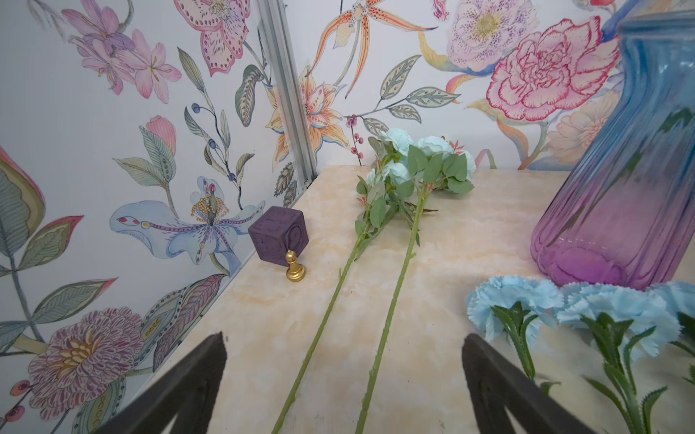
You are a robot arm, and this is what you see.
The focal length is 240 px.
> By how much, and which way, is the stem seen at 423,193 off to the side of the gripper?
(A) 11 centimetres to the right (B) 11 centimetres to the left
A
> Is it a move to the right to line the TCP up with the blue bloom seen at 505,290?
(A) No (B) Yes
B
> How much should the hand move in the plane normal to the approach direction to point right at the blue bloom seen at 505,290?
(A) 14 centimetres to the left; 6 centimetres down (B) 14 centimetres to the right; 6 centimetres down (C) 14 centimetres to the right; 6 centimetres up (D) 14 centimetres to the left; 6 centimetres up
B
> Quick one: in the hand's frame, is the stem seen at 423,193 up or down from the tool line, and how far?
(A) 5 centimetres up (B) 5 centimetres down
B
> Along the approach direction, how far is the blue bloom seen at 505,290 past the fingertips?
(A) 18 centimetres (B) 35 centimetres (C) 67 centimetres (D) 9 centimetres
D
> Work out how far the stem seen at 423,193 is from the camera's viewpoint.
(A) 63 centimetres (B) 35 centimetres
B
